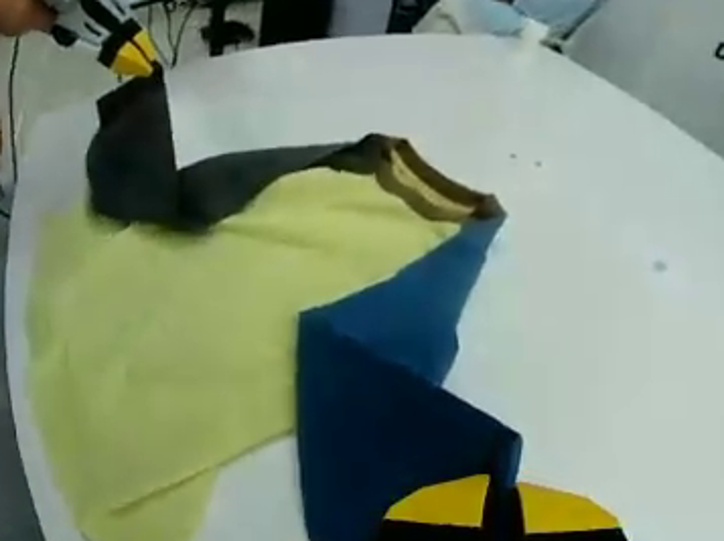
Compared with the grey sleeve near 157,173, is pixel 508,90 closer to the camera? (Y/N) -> N.
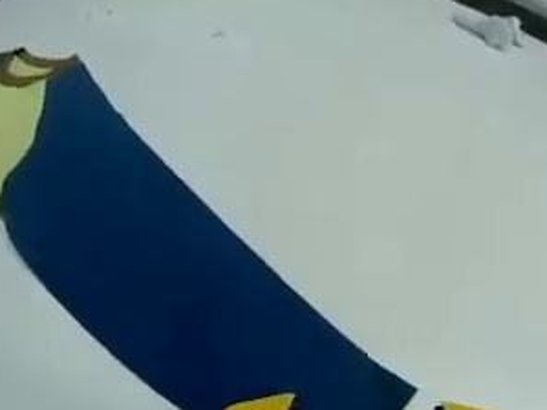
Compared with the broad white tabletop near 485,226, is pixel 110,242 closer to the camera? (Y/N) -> Y.
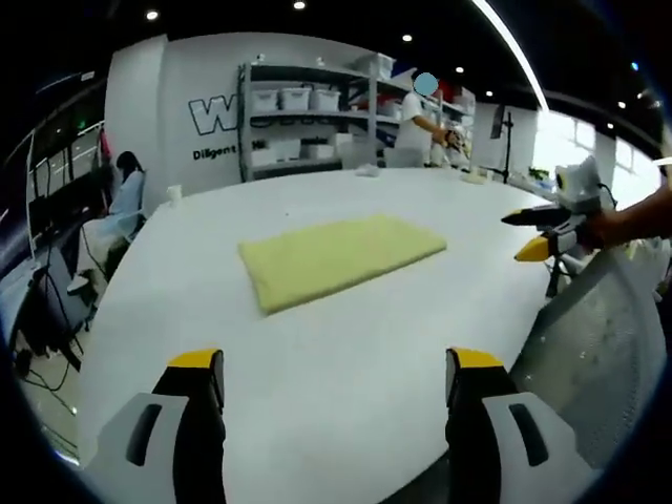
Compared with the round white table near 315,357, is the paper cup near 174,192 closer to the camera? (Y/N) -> N.
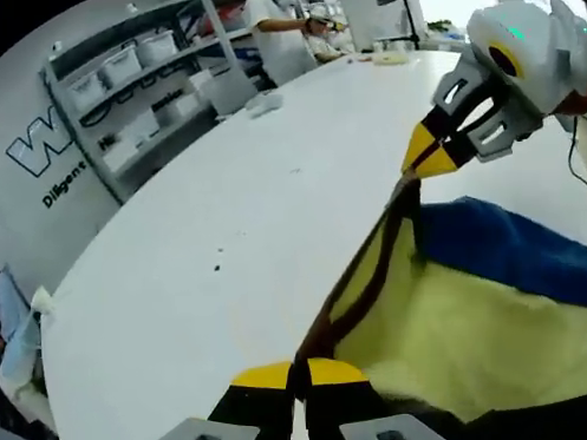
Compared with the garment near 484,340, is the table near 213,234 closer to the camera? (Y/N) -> N.
